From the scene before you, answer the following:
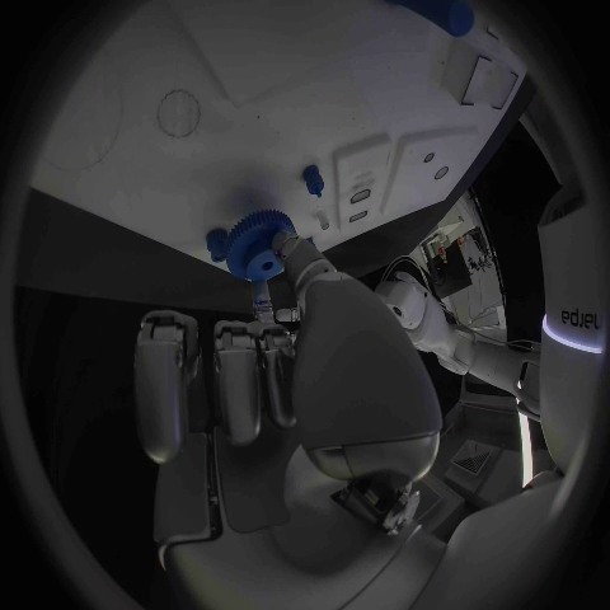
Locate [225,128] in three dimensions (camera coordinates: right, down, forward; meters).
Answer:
(-0.043, -0.081, 0.071)

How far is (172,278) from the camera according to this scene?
17.7 cm

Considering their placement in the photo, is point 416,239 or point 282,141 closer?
point 282,141

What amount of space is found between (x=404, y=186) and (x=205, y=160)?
0.207 metres

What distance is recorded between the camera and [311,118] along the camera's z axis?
0.083 metres

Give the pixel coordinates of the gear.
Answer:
(254, 243)

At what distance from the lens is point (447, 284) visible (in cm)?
118.7

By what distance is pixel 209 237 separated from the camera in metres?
0.139

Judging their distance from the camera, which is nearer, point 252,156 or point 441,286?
point 252,156

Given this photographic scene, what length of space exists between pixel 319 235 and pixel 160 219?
190mm

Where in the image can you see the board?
(153,76)

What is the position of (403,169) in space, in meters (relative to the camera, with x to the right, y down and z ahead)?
(0.107, -0.113, 0.136)

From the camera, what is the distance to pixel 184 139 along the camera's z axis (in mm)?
64

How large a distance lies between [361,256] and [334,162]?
0.287 meters

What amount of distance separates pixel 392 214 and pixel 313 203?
0.149 meters

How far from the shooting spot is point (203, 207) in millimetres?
114

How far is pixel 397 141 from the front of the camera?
0.361 ft

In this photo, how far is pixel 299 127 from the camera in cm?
8.7

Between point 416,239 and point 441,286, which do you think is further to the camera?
point 441,286
